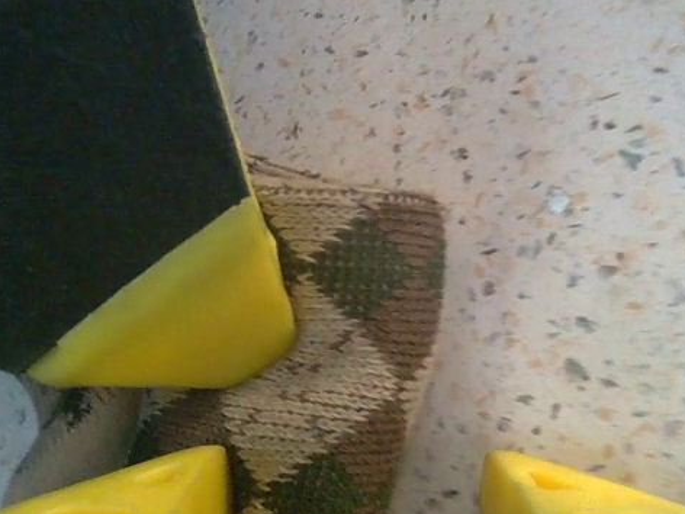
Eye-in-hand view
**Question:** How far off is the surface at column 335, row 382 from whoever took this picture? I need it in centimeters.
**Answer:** 9.5 cm

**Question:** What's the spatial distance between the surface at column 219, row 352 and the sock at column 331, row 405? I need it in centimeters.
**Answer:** 2.1 cm

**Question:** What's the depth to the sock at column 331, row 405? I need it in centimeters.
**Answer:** 9.4 cm

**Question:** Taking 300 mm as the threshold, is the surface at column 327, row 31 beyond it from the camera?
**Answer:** nope

